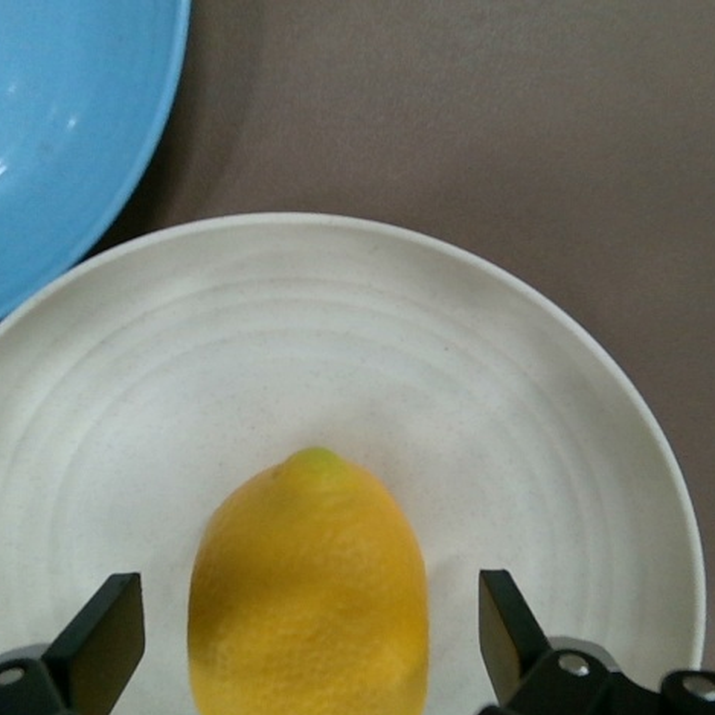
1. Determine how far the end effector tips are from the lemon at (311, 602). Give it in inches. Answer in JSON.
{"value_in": 1.4}
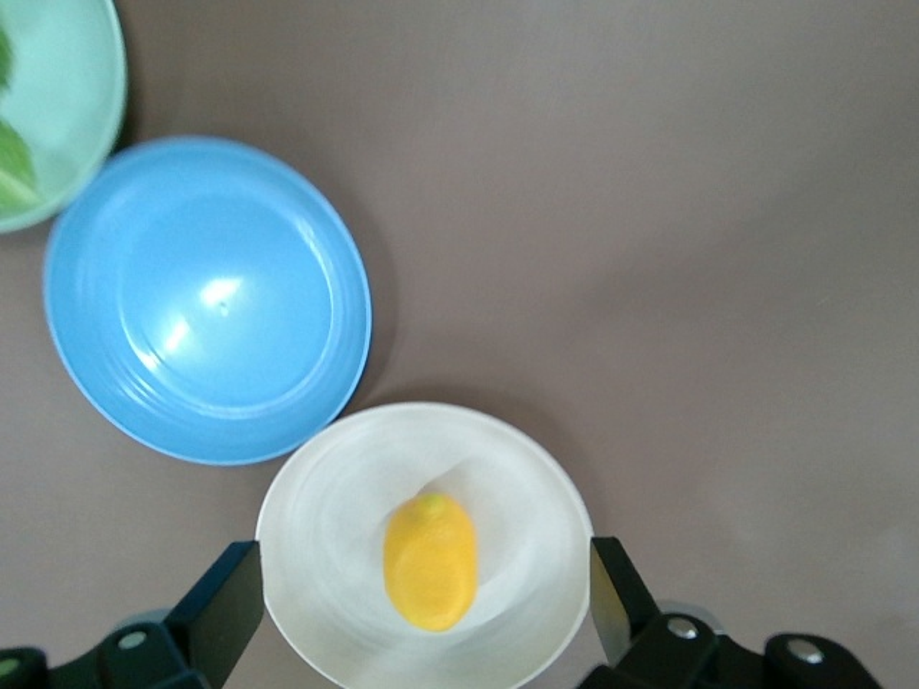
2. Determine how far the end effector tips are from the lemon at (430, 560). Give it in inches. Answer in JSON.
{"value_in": 6.9}
